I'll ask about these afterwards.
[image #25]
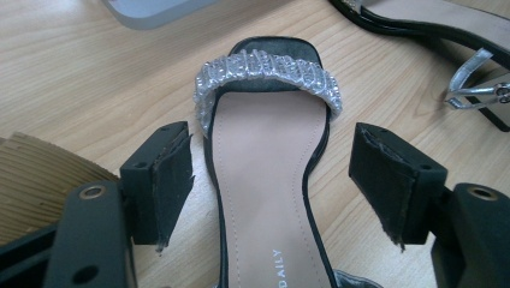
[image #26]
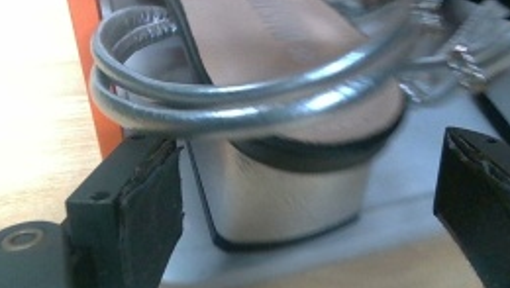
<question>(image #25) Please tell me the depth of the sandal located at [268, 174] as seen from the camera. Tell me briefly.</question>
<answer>Depth: 151 mm.</answer>
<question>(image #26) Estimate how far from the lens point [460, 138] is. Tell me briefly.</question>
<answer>Roughly 93 mm.</answer>
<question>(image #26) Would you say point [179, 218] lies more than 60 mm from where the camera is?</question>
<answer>Yes</answer>
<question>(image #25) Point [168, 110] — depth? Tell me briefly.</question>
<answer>I'd say 185 mm.</answer>
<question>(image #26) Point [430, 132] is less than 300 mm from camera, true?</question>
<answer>Yes</answer>
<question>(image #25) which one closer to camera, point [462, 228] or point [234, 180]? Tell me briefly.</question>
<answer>Looks like point [462, 228].</answer>
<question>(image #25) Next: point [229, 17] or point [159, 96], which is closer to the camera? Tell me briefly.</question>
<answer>Point [159, 96] is closer.</answer>
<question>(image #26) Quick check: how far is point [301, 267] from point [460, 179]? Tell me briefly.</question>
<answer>That's roughly 67 mm.</answer>
